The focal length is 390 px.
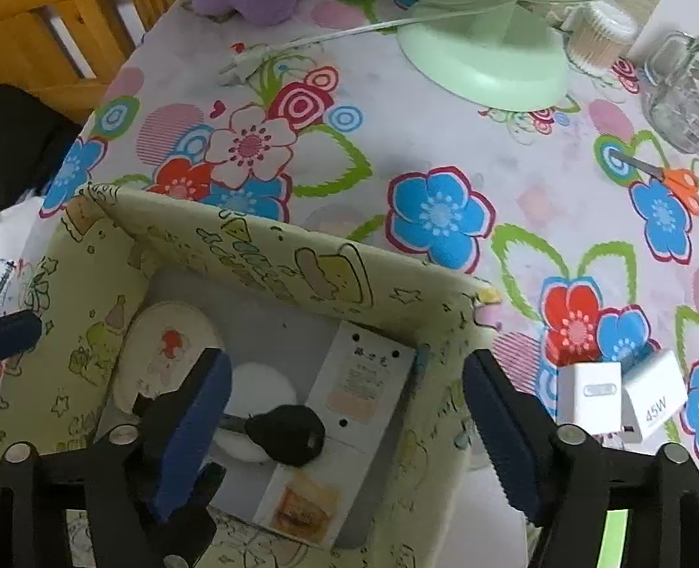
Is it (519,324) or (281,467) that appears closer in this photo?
(281,467)

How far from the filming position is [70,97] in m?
0.564

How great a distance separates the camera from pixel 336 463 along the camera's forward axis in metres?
0.184

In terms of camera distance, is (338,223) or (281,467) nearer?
(281,467)

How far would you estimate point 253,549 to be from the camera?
0.488 feet

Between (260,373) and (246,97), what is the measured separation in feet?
0.721

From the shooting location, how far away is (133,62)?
1.004 ft

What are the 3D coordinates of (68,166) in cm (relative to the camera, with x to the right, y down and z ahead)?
(-24.6, -9.7, 26.8)

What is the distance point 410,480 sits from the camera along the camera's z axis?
147 millimetres

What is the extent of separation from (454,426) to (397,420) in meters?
0.070

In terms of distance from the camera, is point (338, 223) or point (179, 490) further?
point (338, 223)

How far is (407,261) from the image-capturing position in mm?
144

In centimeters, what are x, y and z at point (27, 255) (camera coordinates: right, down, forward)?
(-26.5, -1.7, 24.4)

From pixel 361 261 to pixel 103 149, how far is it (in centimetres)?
27.0

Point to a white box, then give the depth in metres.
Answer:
[359,385], 0.197 metres

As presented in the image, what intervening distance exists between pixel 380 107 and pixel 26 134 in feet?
2.341

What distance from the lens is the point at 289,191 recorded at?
0.859ft

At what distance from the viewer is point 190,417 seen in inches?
3.25
